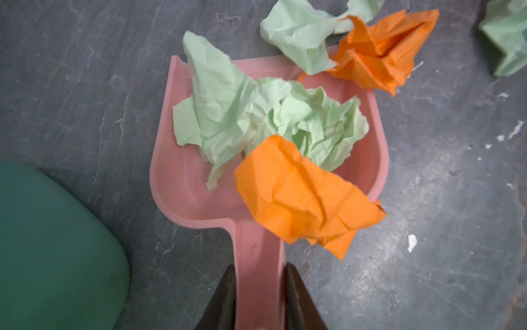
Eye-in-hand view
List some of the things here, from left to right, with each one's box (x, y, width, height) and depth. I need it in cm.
1. crumpled light green paper: [173, 31, 196, 159], 12.6 cm
2. crumpled orange paper: [327, 10, 112, 86], 10.1 cm

